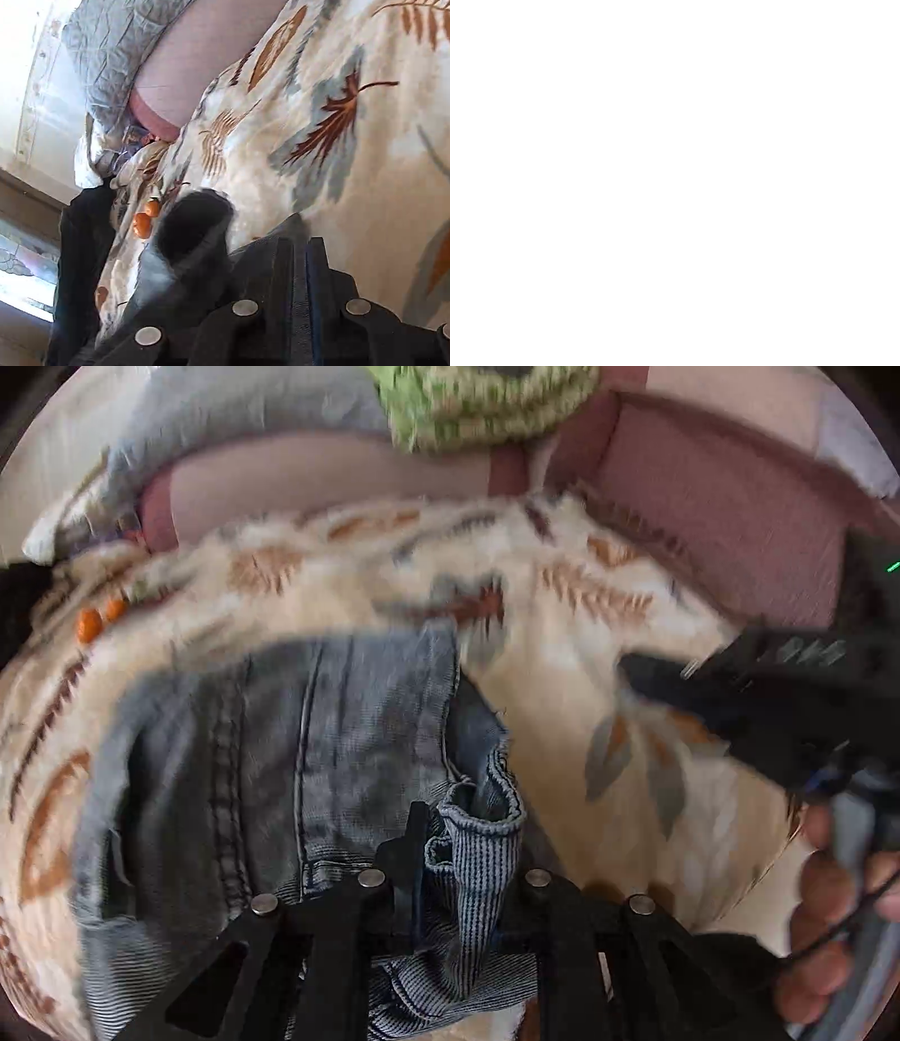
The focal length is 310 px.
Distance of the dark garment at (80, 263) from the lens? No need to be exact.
~786 millimetres
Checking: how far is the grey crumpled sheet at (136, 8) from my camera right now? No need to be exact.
~607 millimetres
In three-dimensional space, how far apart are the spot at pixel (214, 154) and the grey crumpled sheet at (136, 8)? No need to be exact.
~411 millimetres
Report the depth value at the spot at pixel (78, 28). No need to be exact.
~786 millimetres
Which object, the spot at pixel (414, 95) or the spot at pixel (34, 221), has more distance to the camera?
the spot at pixel (34, 221)
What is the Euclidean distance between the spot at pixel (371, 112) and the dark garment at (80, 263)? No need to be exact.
~819 millimetres
